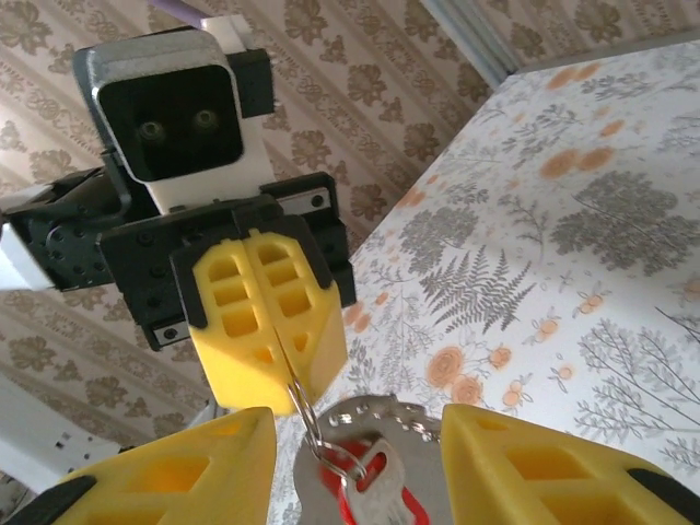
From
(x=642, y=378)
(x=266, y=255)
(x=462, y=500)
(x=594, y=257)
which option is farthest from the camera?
(x=594, y=257)

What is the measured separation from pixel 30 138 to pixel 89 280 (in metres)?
0.521

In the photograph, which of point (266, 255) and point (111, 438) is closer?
point (266, 255)

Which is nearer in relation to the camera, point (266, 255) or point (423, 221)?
point (266, 255)

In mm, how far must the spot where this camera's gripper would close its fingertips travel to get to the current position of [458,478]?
23

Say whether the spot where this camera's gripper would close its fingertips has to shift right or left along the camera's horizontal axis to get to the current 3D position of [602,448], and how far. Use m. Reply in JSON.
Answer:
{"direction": "right", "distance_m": 0.040}

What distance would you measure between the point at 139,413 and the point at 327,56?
0.718 metres

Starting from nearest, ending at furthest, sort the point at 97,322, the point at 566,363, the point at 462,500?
the point at 462,500
the point at 566,363
the point at 97,322

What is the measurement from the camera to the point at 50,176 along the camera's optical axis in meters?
0.645

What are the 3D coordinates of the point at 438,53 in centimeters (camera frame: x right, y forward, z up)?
(14.4, 72.2, 35.5)

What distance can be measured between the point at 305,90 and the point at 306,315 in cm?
62.9

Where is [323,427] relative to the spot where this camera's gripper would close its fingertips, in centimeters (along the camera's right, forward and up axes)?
(-1.0, 3.9, -1.6)

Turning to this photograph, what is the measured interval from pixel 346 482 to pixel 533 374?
0.223m

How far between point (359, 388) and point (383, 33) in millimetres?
562

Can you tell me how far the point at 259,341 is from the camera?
133mm

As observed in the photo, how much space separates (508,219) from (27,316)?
2.471 feet

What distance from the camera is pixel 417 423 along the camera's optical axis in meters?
0.136

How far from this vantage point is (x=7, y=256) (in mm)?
249

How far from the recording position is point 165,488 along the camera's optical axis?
72mm

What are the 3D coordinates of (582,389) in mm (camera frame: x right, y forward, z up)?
(146, 271, -82)

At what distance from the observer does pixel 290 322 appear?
138 millimetres

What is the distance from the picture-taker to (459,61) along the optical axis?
734mm

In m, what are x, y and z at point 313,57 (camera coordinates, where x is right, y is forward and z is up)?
(-0.064, 0.680, 0.327)

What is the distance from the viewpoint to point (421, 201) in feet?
2.090

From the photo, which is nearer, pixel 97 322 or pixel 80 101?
pixel 80 101

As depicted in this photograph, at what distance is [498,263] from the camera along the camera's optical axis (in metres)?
0.414

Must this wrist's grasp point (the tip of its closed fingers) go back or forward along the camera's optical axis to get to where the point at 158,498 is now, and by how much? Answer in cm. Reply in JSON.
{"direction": "back", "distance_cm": 3.5}
